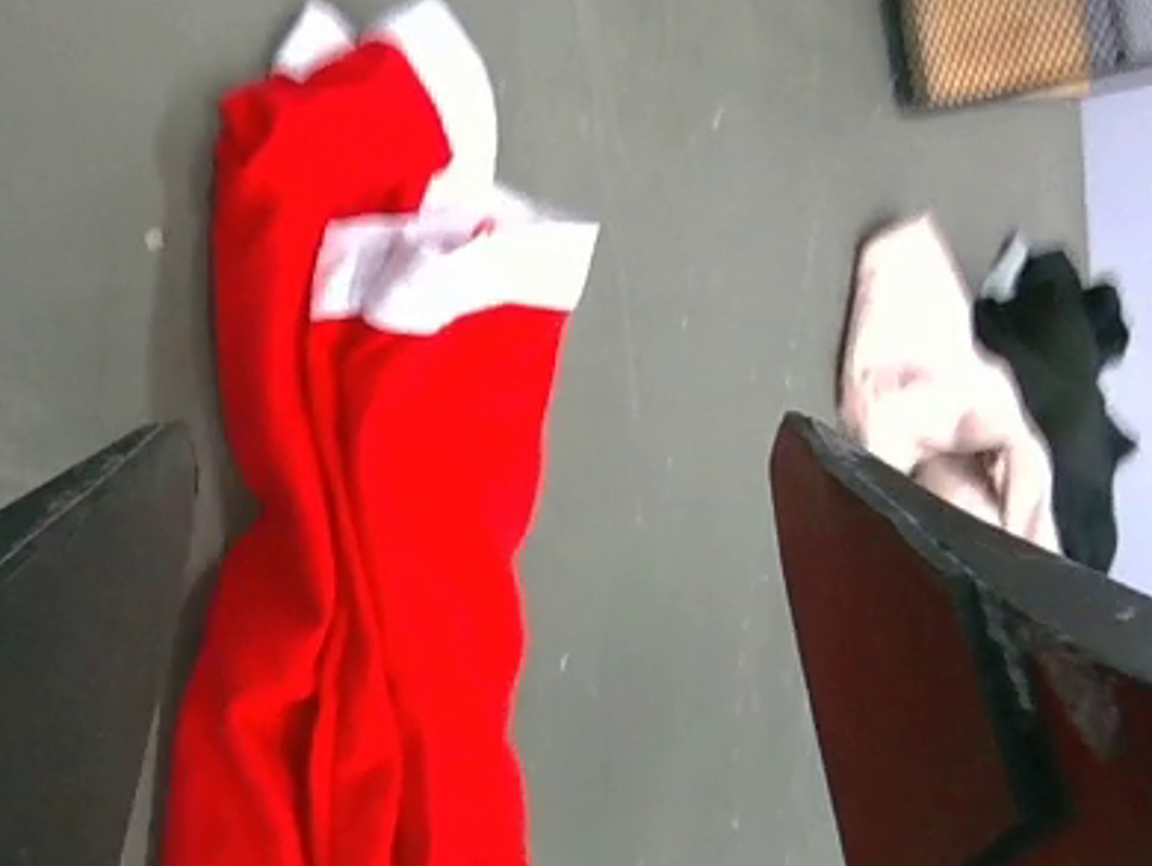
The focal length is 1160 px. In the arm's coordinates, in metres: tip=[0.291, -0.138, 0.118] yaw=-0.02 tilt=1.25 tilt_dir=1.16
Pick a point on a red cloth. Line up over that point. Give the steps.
Red cloth: at (347, 823)
Spot straight below the gripper: (59, 475)
Gap right in the picture ≈ 0.049 m
Gap up in the picture ≈ -0.066 m
Picture right, in the arm's axes = (cos(yaw), sin(yaw)) = (cos(-0.02), sin(-0.02)) = (1.000, -0.020)
Picture up, in the arm's axes = (-sin(yaw), cos(yaw)) = (0.020, 1.000)
Move = gap right · picture right + gap up · picture up = 0.049 · (1.000, -0.020) + (-0.066) · (0.020, 1.000) = (0.048, -0.067) m
Target = tip + move = (0.291, -0.138) + (0.048, -0.067) = (0.339, -0.205) m
Length of the move = √(0.048² + (-0.067)²) = 0.082 m
Lined up before the move (within 0.02 m)? 0.082 ≥ 0.02, so no
